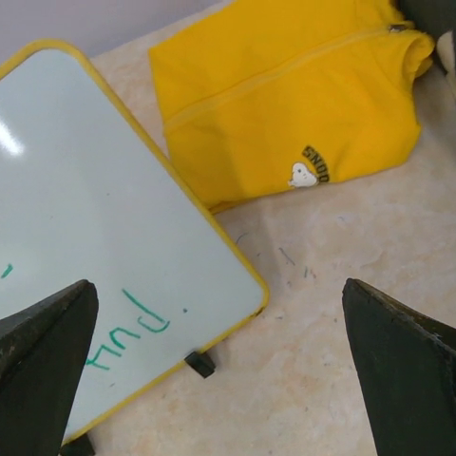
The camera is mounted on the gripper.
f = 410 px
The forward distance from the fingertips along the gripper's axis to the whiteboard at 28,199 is 12.6 centimetres.
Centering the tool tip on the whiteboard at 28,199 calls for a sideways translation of 14.2 centimetres left.
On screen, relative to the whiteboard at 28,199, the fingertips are lower.
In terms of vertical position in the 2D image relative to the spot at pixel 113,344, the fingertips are further up.
